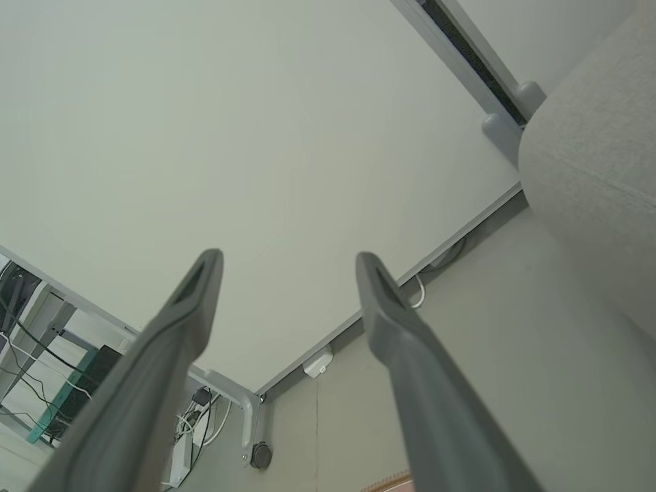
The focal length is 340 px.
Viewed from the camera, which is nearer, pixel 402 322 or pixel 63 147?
pixel 402 322

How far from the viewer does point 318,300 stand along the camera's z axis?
857 millimetres

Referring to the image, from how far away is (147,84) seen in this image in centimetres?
59.1

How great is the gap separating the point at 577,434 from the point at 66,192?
1.010 metres

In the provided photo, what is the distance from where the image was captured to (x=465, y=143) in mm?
695

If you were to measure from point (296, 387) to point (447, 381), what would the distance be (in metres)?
1.039

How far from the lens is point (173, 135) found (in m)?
0.639

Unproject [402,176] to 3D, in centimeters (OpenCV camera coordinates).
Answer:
(15.3, -14.5, 71.8)

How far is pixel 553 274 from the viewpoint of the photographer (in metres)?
0.647

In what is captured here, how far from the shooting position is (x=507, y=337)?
2.088 ft

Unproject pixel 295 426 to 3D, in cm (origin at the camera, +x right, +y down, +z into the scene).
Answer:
(-8.9, 49.1, 90.3)

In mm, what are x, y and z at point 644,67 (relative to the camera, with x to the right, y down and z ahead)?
(267, -151, 292)

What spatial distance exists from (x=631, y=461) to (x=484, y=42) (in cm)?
66.0

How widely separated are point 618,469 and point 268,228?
670 millimetres

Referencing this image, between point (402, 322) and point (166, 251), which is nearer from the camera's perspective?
point (402, 322)

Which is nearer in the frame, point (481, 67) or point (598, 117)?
point (598, 117)

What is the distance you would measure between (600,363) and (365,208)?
46.6 centimetres

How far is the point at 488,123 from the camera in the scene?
2.215 feet

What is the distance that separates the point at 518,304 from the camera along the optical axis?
66.0 centimetres

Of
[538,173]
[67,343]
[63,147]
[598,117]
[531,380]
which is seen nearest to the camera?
[598,117]

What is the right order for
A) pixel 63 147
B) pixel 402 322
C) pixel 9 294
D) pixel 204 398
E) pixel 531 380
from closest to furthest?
1. pixel 402 322
2. pixel 531 380
3. pixel 63 147
4. pixel 9 294
5. pixel 204 398

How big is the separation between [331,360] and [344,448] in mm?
257

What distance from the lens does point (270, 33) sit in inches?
22.53
